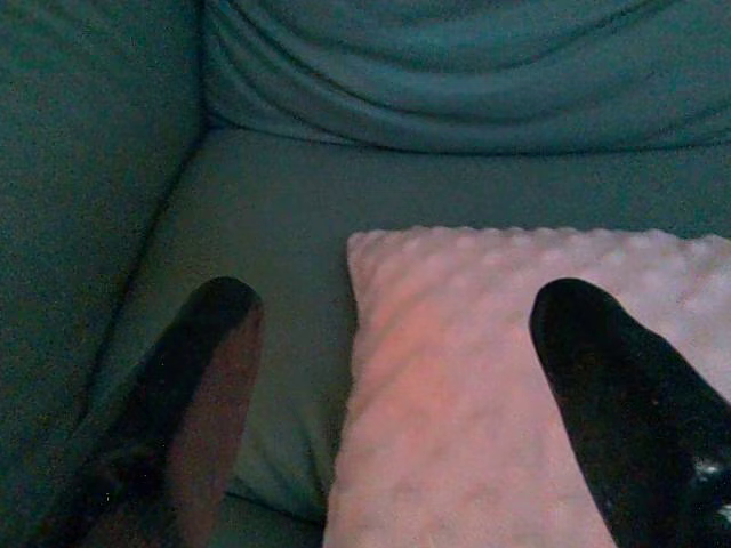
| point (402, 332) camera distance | 199 mm |
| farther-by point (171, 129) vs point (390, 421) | 133 mm |
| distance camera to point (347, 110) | 325 mm |
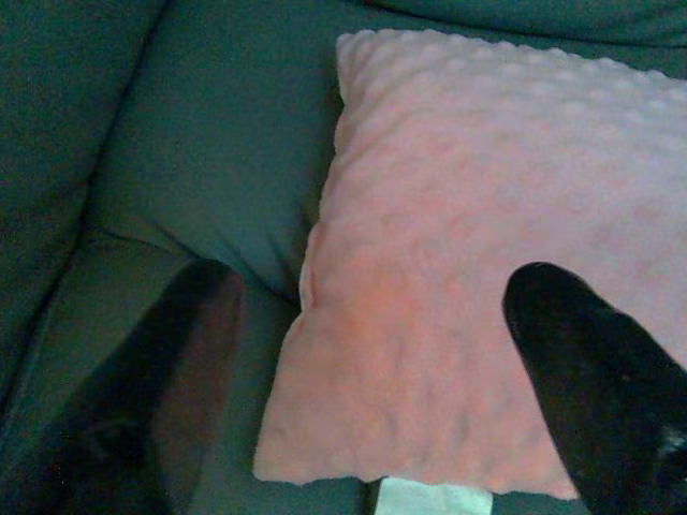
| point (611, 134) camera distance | 186 mm |
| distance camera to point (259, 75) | 267 mm |
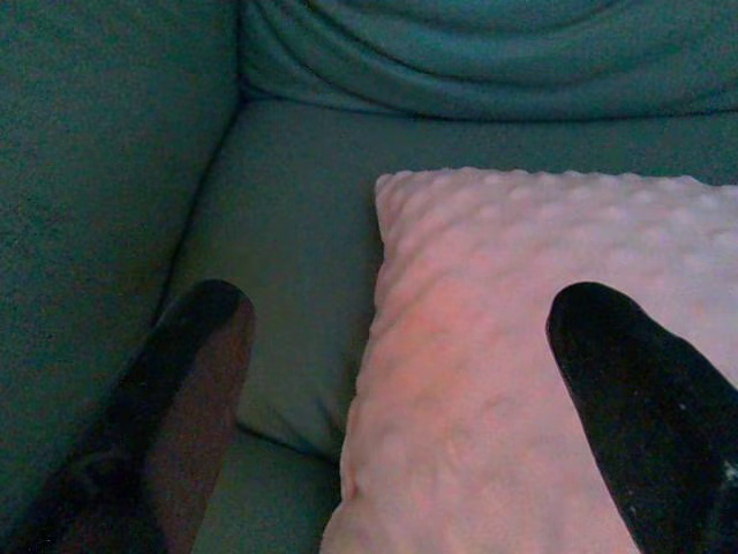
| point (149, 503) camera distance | 58 mm |
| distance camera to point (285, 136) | 333 mm |
